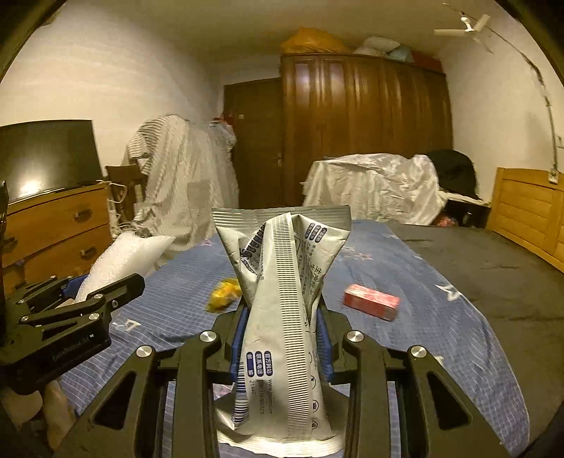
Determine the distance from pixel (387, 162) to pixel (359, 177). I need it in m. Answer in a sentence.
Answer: A straight line from pixel (387, 162) to pixel (359, 177) would be 0.36 metres long.
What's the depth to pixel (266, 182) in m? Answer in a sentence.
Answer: The camera is separated from pixel (266, 182) by 2.65 metres.
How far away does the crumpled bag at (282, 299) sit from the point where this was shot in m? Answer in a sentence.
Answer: The crumpled bag at (282, 299) appears at a camera distance of 0.09 metres.
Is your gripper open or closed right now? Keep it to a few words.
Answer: Closed on a packet
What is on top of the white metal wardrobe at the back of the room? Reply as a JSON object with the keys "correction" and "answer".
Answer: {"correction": "The wardrobe is brown and looks wooden, not white metal.", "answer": "Several bags or bundles, including an orange one"}
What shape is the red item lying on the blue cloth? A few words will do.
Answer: A rectangular box
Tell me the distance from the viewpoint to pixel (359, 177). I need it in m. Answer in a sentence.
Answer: Pixel (359, 177) lies at roughly 1.51 metres from the camera.
